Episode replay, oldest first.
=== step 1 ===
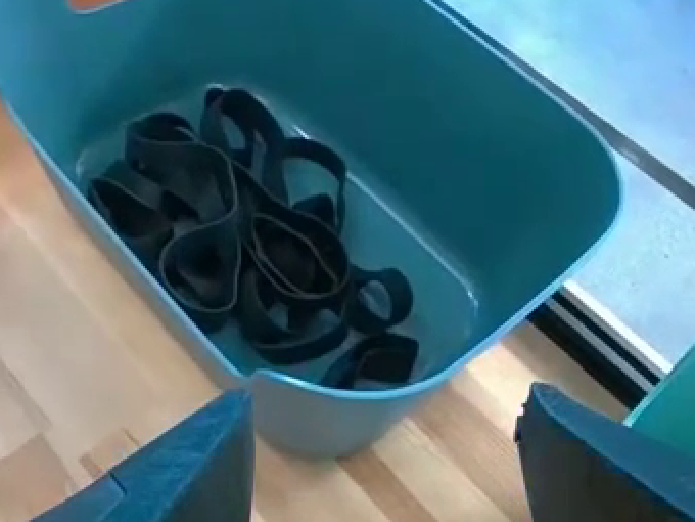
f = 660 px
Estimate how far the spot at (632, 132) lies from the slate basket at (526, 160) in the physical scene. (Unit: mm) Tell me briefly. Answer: roughly 1699 mm
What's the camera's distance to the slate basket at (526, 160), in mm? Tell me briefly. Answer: Depth: 329 mm.
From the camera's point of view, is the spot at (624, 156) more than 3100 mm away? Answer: No.
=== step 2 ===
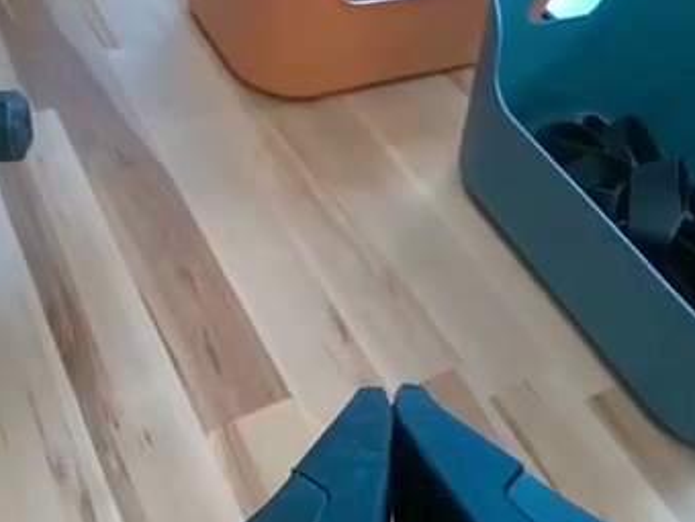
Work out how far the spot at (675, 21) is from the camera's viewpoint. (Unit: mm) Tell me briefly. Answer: The depth is 429 mm.
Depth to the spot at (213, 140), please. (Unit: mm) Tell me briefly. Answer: The depth is 404 mm.
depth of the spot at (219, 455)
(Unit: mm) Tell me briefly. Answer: It's about 279 mm away.
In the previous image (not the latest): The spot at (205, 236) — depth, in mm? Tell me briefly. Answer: It's roughly 322 mm from the lens.
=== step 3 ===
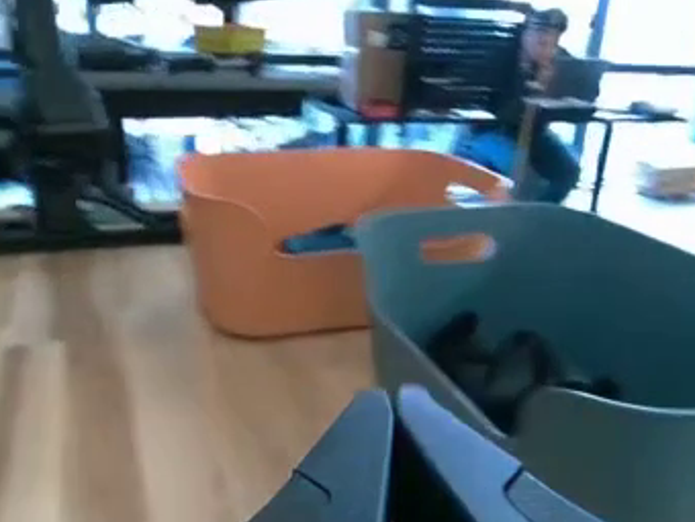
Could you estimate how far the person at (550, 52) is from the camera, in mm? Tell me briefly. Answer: That's 2969 mm.
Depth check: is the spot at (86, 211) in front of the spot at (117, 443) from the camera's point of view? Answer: No.
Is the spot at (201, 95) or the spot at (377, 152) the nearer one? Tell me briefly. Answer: Going with the spot at (377, 152).
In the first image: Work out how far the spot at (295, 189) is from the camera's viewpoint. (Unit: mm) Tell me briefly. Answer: I'd say 396 mm.
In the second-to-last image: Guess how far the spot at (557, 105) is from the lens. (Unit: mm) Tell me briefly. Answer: Approximately 457 mm.
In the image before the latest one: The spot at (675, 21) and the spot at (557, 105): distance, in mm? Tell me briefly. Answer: Estimated: 84 mm.
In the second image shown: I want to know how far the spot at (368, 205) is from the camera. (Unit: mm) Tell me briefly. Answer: 394 mm from the camera.
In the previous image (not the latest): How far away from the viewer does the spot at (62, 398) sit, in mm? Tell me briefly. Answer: The camera is 282 mm from the spot at (62, 398).
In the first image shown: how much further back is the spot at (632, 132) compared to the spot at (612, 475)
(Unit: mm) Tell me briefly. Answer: That's about 1776 mm.
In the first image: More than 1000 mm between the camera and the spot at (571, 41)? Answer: Yes.
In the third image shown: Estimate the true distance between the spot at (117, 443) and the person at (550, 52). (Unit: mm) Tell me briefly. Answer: Just about 2952 mm.
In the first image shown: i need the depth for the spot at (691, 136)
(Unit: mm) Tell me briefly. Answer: Maybe 1881 mm.
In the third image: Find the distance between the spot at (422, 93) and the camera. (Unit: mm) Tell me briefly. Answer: Its depth is about 2496 mm.
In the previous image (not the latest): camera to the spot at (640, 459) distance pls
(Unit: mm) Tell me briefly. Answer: Maybe 318 mm.
